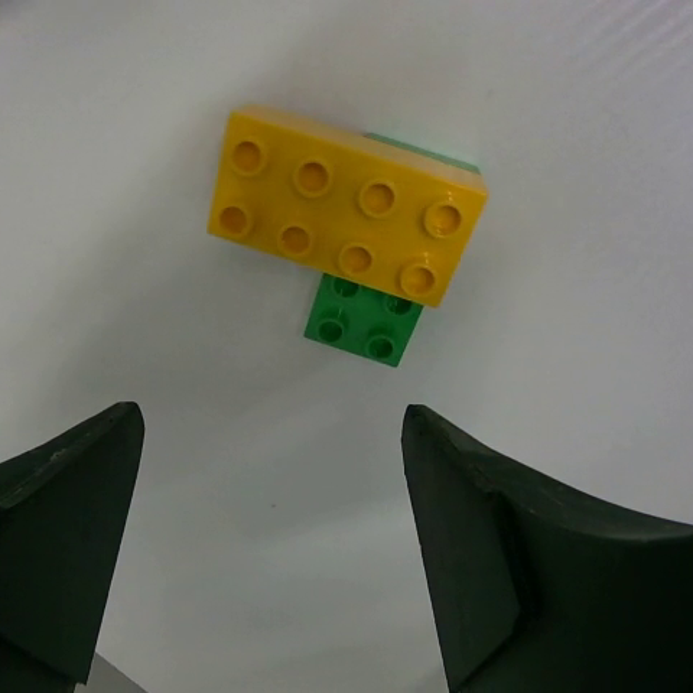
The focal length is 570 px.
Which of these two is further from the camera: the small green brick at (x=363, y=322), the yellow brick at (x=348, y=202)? the small green brick
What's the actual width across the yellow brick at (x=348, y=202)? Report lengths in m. 0.034 meters
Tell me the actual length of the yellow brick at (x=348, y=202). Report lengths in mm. 63 millimeters
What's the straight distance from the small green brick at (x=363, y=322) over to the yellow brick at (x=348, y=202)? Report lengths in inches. 1.8 inches
